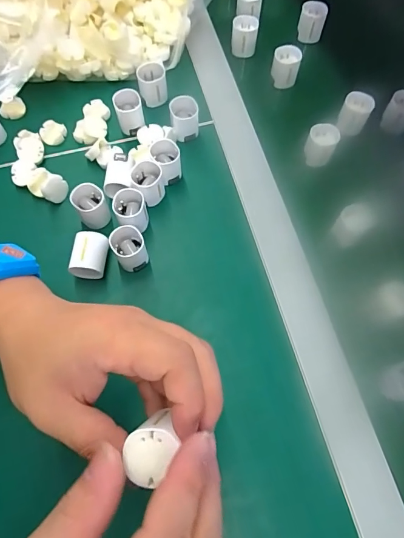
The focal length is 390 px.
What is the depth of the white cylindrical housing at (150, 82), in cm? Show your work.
Opposite edges: (148, 61), (157, 107)
Actual span ≈ 5.1 cm
Span in pixels = √((157 - 148)² + (107 - 61)²) = 47 px
Distance from the camera = focal length · actual span / span in pixels = 390 · 5.1 / 47 = 42.3 cm
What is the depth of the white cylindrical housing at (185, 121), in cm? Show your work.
Opposite edges: (182, 95), (187, 140)
Actual span ≈ 4.8 cm
Span in pixels = √((187 - 182)² + (140 - 95)²) = 45 px
Distance from the camera = focal length · actual span / span in pixels = 390 · 4.8 / 45 = 41.6 cm
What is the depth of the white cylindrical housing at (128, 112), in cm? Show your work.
Opposite edges: (121, 89), (135, 134)
Actual span ≈ 5.0 cm
Span in pixels = √((135 - 121)² + (134 - 89)²) = 47 px
Distance from the camera = focal length · actual span / span in pixels = 390 · 5.0 / 47 = 41.5 cm
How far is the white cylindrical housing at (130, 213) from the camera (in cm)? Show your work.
Opposite edges: (119, 190), (143, 232)
Actual span ≈ 4.6 cm
Span in pixels = √((143 - 119)² + (232 - 190)²) = 48 px
Distance from the camera = focal length · actual span / span in pixels = 390 · 4.6 / 48 = 37.4 cm
